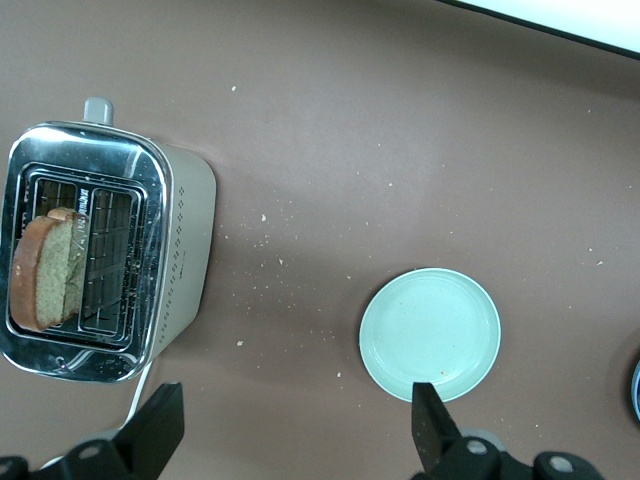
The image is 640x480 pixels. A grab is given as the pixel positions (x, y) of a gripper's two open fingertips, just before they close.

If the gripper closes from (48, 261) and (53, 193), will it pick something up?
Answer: No

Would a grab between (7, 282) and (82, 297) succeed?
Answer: Yes

